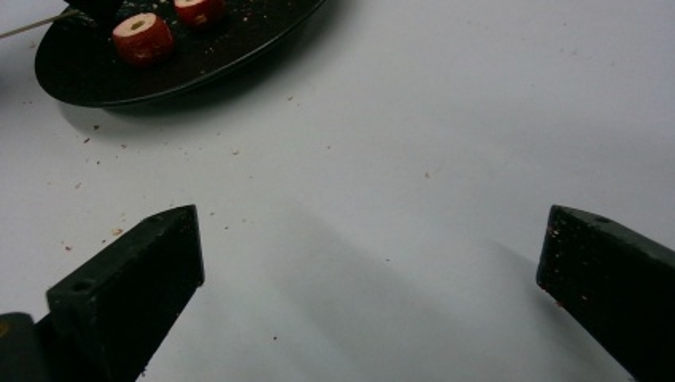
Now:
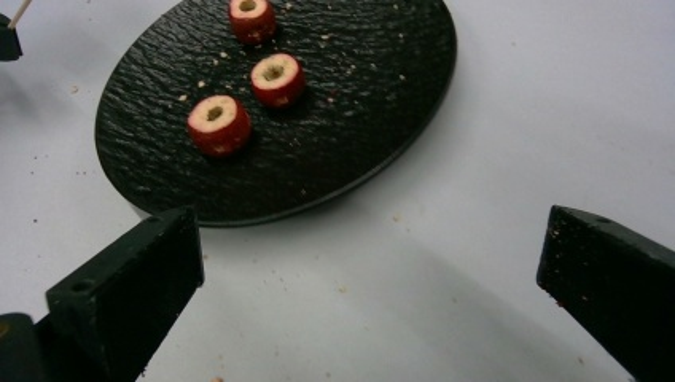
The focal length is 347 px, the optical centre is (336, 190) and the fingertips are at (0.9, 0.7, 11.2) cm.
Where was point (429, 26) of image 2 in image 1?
out of view
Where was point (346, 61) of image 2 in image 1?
out of view
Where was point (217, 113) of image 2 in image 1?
[139, 24]
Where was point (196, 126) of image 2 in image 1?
[118, 33]
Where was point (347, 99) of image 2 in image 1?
[259, 17]
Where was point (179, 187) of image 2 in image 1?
[102, 87]
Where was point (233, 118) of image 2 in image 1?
[151, 25]
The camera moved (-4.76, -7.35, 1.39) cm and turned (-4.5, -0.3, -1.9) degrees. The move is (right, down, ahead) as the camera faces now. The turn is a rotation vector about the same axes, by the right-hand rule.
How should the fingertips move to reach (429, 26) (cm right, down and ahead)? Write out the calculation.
In image 1: out of view, so can't triangulate
Depth by eye: about 18.5 cm
Right of the camera = (x - centre x) * depth / focal length = (429 - 336) * 18.5 / 347 = 5.0 cm
Down from the camera = (y - centre y) * depth / focal length = (26 - 190) * 18.5 / 347 = -8.7 cm
Offset = (right, down, depth) - fingertips = (5.0, -8.7, 18.5) - (0.9, 0.7, 11.2) = (4.1, -9.4, 7.3) cm
Would the fingertips close on that exact spot? no
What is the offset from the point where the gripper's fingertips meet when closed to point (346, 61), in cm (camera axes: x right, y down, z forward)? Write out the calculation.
In image 1: out of view, so can't triangulate
Depth by eye: about 19.9 cm
Right of the camera = (x - centre x) * depth / focal length = (346 - 336) * 19.9 / 347 = 0.6 cm
Down from the camera = (y - centre y) * depth / focal length = (61 - 190) * 19.9 / 347 = -7.4 cm
Offset = (right, down, depth) - fingertips = (0.6, -7.4, 19.9) - (0.9, 0.7, 11.2) = (-0.3, -8.1, 8.7) cm
Would the fingertips close on that exact spot? no
